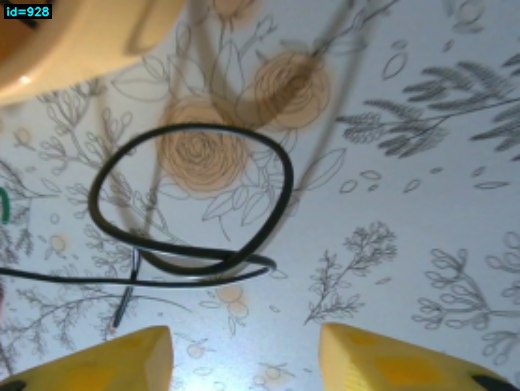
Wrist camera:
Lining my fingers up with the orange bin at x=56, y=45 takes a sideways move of four centimetres to the left.
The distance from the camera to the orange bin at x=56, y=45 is seven centimetres.
